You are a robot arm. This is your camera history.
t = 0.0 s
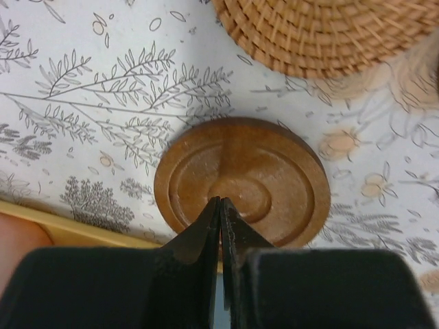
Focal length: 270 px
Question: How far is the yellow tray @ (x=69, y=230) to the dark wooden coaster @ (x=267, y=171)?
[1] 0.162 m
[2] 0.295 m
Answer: 1

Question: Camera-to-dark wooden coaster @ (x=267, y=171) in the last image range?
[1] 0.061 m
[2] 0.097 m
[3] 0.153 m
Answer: 3

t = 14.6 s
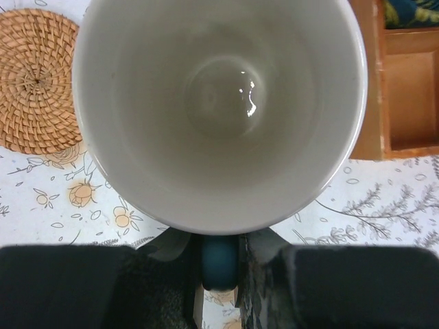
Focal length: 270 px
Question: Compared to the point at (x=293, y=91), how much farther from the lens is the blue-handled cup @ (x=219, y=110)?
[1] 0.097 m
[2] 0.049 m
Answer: 2

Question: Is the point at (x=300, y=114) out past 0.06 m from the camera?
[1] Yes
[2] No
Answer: 1

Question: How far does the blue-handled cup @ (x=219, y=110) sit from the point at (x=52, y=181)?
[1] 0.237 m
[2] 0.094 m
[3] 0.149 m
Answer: 3

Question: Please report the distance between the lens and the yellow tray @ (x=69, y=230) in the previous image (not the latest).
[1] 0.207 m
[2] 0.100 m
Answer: 1

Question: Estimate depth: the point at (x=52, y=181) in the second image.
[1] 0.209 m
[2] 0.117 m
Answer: 1

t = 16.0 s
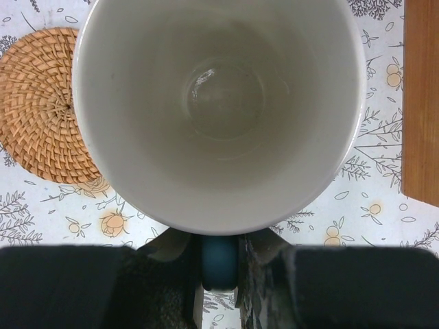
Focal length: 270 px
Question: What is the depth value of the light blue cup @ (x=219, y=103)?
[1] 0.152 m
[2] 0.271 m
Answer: 1

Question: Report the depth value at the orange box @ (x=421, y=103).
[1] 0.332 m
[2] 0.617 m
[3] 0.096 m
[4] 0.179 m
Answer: 4

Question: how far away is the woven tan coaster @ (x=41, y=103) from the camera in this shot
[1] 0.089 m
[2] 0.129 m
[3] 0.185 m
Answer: 3

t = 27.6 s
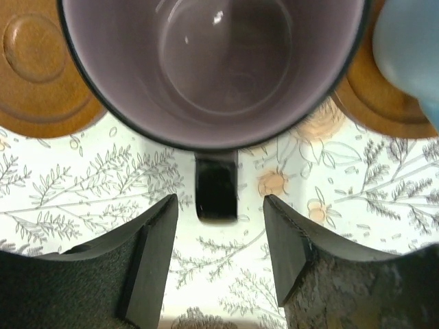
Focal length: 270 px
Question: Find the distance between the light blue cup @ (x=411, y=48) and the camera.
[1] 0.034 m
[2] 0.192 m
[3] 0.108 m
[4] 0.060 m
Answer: 3

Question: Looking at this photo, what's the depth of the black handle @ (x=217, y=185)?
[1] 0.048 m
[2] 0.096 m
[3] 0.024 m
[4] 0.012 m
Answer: 2

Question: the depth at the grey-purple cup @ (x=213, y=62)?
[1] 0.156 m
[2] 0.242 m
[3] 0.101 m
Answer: 1

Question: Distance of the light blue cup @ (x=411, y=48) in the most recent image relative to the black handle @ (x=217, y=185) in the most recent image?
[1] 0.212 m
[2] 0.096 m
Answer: 2

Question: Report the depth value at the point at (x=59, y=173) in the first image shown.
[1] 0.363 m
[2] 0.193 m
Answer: 2

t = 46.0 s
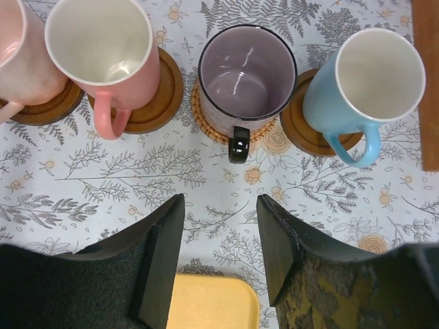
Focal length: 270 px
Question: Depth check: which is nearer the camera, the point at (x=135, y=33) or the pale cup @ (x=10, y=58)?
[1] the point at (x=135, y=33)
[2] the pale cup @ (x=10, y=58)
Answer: 2

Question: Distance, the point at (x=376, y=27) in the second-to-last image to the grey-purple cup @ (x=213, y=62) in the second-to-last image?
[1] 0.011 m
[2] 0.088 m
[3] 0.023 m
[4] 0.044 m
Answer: 2

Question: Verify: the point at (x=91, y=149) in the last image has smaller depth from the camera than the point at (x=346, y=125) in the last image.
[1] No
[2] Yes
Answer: 1

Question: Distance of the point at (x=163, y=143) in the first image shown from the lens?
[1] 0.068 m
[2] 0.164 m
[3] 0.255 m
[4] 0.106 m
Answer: 2

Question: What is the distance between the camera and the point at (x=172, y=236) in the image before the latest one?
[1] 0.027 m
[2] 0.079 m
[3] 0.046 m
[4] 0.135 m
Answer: 4

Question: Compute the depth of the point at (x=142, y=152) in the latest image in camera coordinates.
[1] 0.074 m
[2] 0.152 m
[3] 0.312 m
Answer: 3

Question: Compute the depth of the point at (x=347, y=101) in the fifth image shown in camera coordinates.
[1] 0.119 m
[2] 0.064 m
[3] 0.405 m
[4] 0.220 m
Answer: 4

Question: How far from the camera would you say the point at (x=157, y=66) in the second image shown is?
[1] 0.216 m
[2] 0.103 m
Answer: 2

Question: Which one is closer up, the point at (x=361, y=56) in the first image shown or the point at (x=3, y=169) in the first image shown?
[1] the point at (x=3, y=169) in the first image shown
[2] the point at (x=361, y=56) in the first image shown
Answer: 2

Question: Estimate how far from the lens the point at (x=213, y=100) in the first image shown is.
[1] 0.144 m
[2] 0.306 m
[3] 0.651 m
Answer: 1

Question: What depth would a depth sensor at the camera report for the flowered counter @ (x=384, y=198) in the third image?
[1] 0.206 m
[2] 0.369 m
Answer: 1

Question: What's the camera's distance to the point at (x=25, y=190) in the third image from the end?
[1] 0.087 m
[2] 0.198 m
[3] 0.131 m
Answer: 2

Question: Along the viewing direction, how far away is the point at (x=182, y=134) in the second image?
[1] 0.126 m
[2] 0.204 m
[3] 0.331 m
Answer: 1

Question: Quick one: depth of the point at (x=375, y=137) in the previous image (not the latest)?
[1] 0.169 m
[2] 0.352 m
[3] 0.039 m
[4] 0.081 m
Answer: 1

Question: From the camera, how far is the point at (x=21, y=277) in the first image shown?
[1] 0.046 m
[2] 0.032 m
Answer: 2

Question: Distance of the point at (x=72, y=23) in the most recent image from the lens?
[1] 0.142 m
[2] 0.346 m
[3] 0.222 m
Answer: 3

